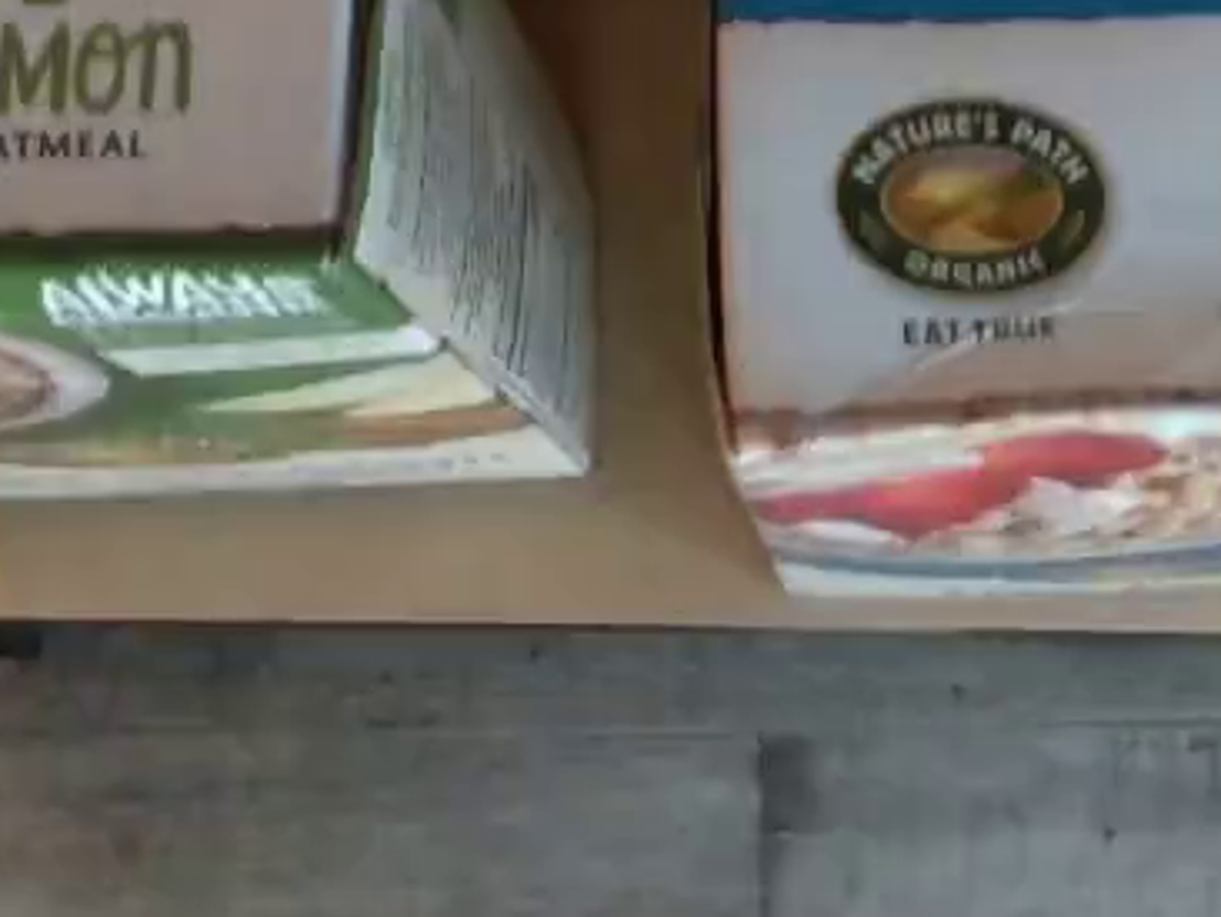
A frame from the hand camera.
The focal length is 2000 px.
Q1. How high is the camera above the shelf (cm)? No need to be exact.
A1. Approximately 41 cm.

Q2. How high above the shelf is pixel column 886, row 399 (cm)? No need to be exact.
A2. Approximately 20 cm.

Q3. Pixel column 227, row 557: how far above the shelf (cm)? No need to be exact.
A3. Approximately 0 cm.

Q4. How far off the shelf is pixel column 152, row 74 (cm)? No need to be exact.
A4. Approximately 20 cm.

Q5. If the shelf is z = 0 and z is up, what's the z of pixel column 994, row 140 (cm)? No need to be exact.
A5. Approximately 20 cm.

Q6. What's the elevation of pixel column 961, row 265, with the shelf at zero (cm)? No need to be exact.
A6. Approximately 20 cm.

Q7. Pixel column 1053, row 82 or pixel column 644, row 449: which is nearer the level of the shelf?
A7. Pixel column 644, row 449.

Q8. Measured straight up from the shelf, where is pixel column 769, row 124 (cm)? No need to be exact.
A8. Approximately 20 cm.

